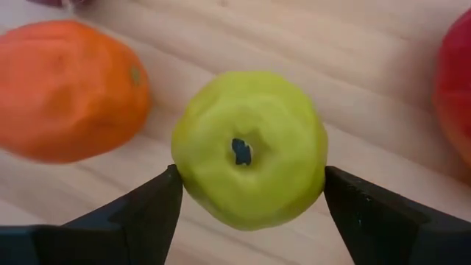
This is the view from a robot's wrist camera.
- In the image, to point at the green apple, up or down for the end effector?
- Up.
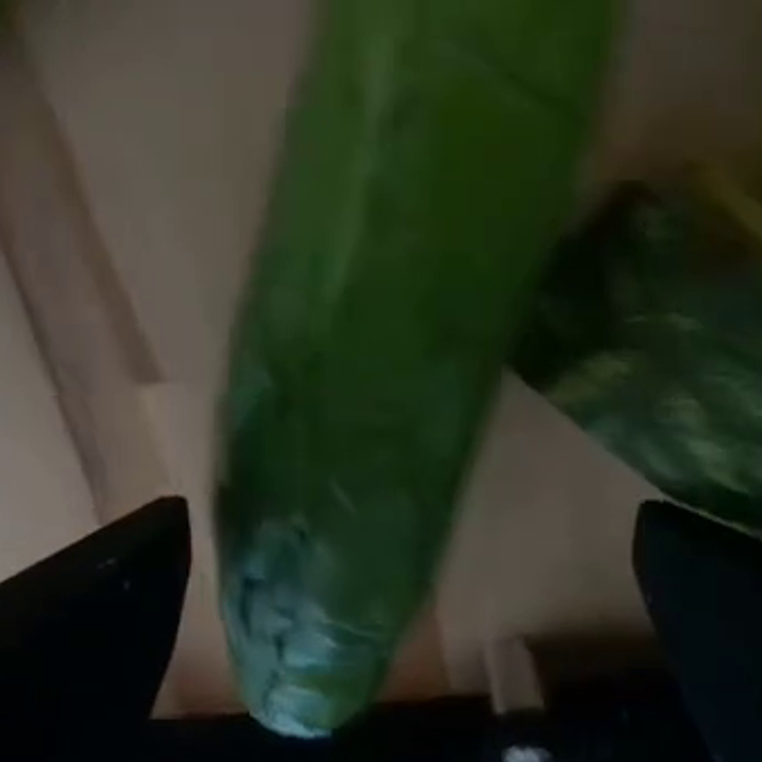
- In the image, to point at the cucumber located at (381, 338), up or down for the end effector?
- Up.
